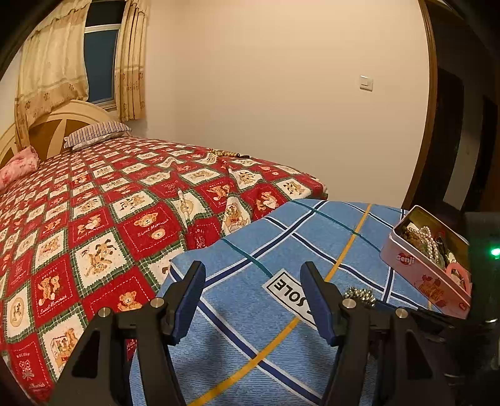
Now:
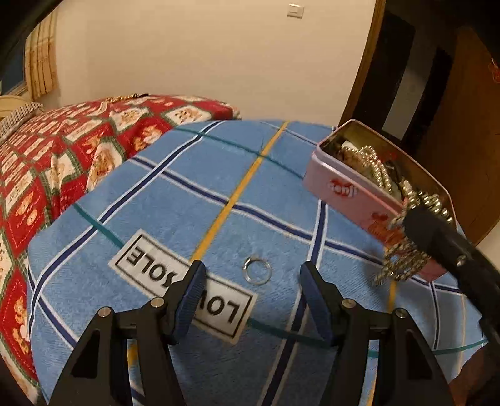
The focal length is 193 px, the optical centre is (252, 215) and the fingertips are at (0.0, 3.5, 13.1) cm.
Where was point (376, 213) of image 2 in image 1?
[425, 275]
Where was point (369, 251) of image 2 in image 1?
[418, 302]
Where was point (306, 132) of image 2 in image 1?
[382, 214]
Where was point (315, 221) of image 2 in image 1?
[386, 280]
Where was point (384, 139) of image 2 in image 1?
[437, 220]
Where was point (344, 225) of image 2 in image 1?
[404, 285]
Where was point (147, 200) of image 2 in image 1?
[285, 251]
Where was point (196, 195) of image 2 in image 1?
[316, 254]
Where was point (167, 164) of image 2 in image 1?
[295, 228]
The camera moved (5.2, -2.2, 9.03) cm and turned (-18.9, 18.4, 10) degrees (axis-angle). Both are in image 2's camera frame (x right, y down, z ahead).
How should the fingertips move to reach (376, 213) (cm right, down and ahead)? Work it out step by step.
Same point in image 1: (425, 275)
Lens distortion: too large to triangulate
Estimated depth ~ 15.0 cm
Right of the camera ~ 11.4 cm
Down from the camera ~ -0.2 cm
From the fingertips = (right, down, depth) - fingertips = (11.4, -0.2, 15.0) - (0.0, 3.5, 13.1) = (11.4, -3.7, 1.9) cm
Between the fingers? no
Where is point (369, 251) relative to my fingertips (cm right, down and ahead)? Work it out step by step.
Same point in image 1: (418, 302)
Lens distortion: too large to triangulate
Estimated depth ~ 15.2 cm
Right of the camera ~ 10.8 cm
Down from the camera ~ 3.3 cm
From the fingertips = (right, down, depth) - fingertips = (10.8, 3.3, 15.2) - (0.0, 3.5, 13.1) = (10.8, -0.2, 2.1) cm
Between the fingers? no
